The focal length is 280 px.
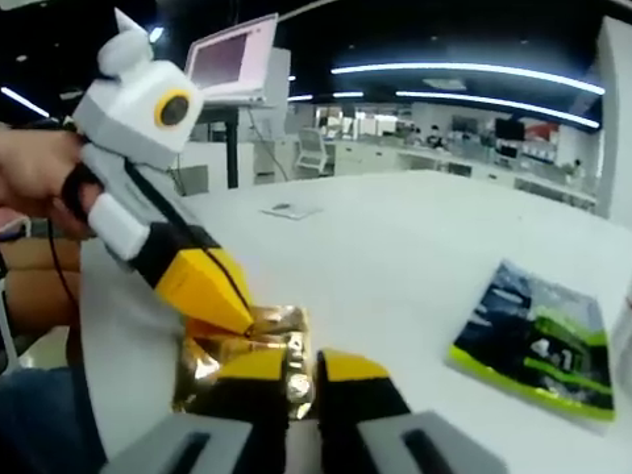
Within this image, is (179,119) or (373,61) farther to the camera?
(373,61)

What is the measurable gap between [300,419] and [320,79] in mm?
5996

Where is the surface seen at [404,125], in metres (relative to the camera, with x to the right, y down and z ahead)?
(1.768, -2.168, 4.932)

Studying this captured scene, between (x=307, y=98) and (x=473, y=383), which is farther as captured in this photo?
(x=307, y=98)

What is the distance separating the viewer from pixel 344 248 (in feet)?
0.883

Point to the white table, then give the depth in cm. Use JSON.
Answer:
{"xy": [407, 261], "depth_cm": 24.8}

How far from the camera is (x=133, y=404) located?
86 millimetres

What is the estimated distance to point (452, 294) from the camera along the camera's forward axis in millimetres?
195

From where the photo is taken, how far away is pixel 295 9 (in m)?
2.823

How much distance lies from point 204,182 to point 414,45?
3.897 meters

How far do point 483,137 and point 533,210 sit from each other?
5008 millimetres

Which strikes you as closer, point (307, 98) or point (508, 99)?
point (508, 99)

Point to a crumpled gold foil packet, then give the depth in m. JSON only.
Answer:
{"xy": [203, 364], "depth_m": 0.111}

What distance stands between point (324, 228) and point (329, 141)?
10.563 feet

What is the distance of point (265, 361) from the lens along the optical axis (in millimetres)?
102

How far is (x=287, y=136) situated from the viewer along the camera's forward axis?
3634mm

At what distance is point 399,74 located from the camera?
4537mm

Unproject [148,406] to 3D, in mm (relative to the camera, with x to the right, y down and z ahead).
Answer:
(-73, 76, 88)

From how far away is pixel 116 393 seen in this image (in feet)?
0.292
